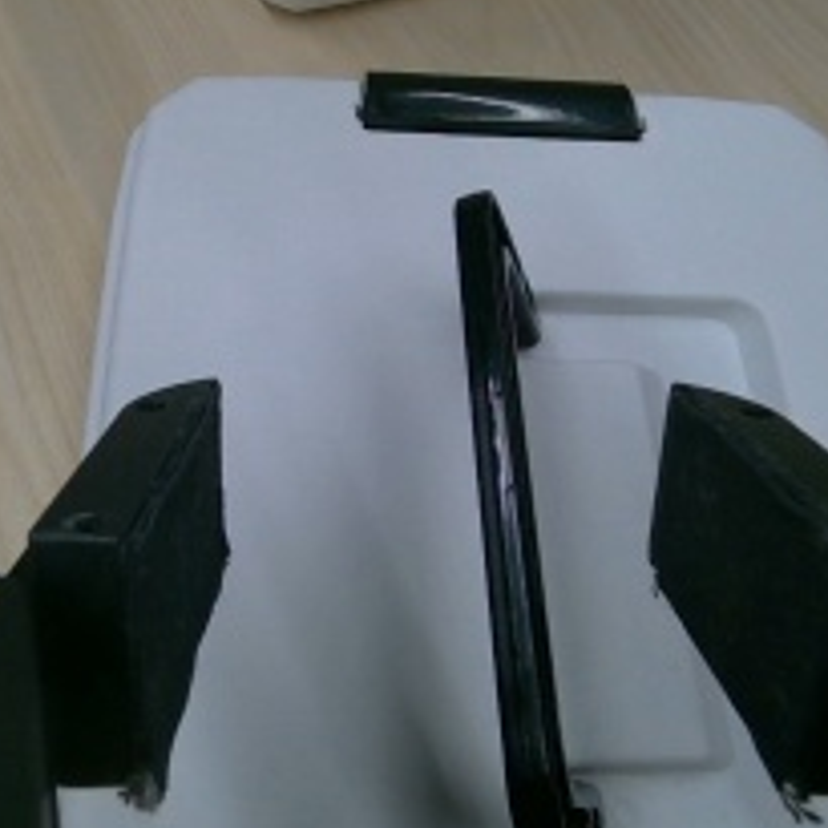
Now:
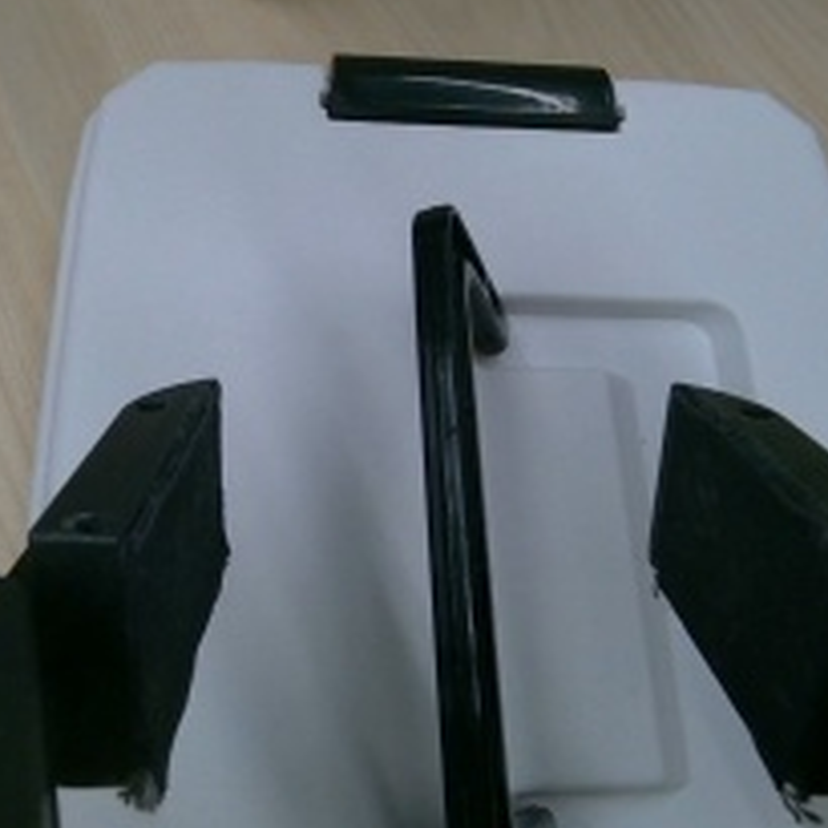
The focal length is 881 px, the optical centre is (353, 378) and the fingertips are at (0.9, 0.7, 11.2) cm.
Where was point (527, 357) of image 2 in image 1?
[560, 350]
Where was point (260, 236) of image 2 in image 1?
[299, 240]
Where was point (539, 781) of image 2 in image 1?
[584, 757]
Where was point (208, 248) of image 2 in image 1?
[249, 252]
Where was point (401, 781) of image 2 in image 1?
[448, 760]
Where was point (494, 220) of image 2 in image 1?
[525, 223]
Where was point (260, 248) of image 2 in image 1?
[299, 252]
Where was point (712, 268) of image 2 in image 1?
[737, 268]
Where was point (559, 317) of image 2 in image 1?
[590, 313]
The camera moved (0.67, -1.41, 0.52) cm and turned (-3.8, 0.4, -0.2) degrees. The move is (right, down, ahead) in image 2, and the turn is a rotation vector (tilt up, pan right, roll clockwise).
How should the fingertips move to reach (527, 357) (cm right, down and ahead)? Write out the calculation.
Same point in image 1: (560, 350)
Lens distortion: small
Without the rotation = (560, 350) rotated by (3.8, -0.4, 0.2) degrees = (555, 292)
Disparity in y = 292 - 357 = -65 px
Pixels from centre = 292 - 378 = -86 px
Depth = (focal length * move down - pixels from centre * move ahead) / disparity = (881 * (-1.41) - (-86) * 0.52) / (-65) = (-1242.21 - (-44.72)) / (-65) = -1197.49 / (-65) = 18.4 cm
Right of the camera = (x - centre x) * depth / focal length = (527 - 353) * 18.4 / 881 = 3.6 cm
Down from the camera = (y - centre y) * depth / focal length = (357 - 378) * 18.4 / 881 = -0.4 cm
Offset = (right, down, depth) - fingertips = (3.6, -0.4, 18.4) - (0.9, 0.7, 11.2) = (2.7, -1.1, 7.2) cm
Is that point where the fingertips would close? no
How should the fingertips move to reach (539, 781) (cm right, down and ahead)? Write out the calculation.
Same point in image 1: (584, 757)
Lens distortion: small
Without the rotation = (584, 757) rotated by (3.8, -0.4, 0.2) degrees = (570, 690)
Disparity in y = 690 - 781 = -91 px
Pixels from centre = 690 - 378 = 312 px
Depth = (focal length * move down - pixels from centre * move ahead) / disparity = (881 * (-1.41) - 312 * 0.52) / (-91) = (-1242.21 - 162.24) / (-91) = -1404.45 / (-91) = 15.4 cm
Right of the camera = (x - centre x) * depth / focal length = (539 - 353) * 15.4 / 881 = 3.3 cm
Down from the camera = (y - centre y) * depth / focal length = (781 - 378) * 15.4 / 881 = 7.0 cm
Offset = (right, down, depth) - fingertips = (3.3, 7.0, 15.4) - (0.9, 0.7, 11.2) = (2.4, 6.3, 4.2) cm
Is that point where the fingertips would close? no
